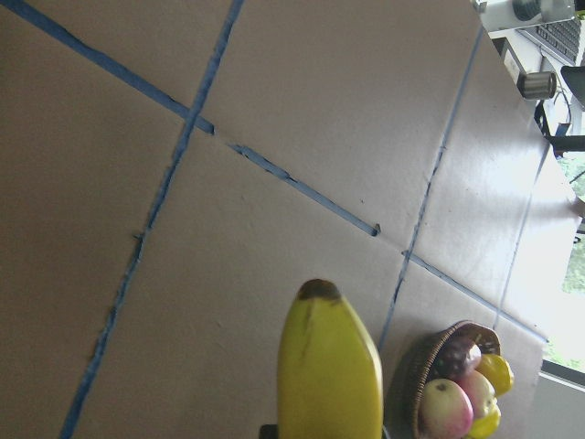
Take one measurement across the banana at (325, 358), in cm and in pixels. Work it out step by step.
True size ~ 3.3 cm
Endpoints: (278, 358), (378, 358)
Size in pixels = 378 - 278 = 100 px
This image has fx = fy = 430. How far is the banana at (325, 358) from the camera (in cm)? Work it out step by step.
Distance = focal length * true size / size in pixels = 430 * 3.3 / 100 = 14.2 cm
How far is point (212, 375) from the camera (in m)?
0.42
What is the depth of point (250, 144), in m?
0.42
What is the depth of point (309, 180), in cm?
47.7
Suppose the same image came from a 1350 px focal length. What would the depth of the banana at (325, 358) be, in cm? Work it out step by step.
Distance = focal length * true size / size in pixels = 1350 * 3.3 / 100 = 44.5 cm
